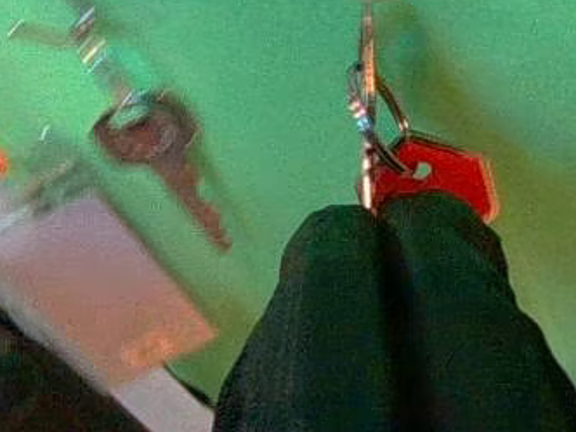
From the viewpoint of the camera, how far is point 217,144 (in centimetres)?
16.3

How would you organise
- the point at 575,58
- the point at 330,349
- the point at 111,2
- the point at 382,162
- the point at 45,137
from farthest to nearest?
the point at 45,137
the point at 111,2
the point at 382,162
the point at 575,58
the point at 330,349

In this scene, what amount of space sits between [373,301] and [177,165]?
0.367 ft

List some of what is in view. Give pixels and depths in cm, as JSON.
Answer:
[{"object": "keys", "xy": [429, 174], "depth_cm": 11.2}]

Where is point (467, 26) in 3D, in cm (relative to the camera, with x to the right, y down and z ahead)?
(2.5, -2.6, 9.4)

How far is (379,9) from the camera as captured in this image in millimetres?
100

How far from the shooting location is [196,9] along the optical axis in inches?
5.04

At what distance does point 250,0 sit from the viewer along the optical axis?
0.380ft

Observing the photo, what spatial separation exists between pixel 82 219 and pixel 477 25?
0.639 feet

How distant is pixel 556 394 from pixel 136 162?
0.135 meters

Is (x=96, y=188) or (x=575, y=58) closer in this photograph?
(x=575, y=58)

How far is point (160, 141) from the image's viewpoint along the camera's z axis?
0.569 feet

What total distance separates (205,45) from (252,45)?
14 mm

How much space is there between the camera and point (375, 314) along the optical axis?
0.073 metres

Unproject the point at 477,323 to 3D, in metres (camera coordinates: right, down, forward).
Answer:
(0.019, 0.011, 0.070)

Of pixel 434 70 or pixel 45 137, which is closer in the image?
pixel 434 70

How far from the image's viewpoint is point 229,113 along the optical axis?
14.9cm

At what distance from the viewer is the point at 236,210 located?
0.183 metres
